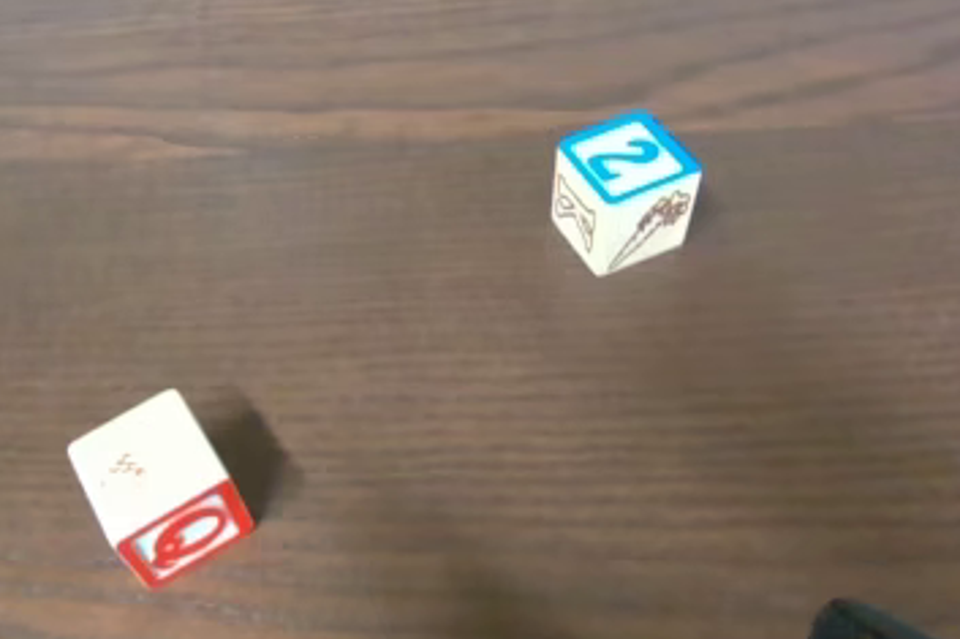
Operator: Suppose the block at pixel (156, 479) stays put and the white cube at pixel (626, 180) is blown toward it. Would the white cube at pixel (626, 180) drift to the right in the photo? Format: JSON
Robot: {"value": "no"}
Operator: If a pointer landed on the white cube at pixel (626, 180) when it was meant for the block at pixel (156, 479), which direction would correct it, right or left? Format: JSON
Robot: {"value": "left"}
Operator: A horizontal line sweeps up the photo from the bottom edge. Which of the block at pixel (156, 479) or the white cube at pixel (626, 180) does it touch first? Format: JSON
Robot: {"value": "the block"}
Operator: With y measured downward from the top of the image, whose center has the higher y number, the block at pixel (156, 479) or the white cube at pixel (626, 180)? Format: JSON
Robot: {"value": "the block"}
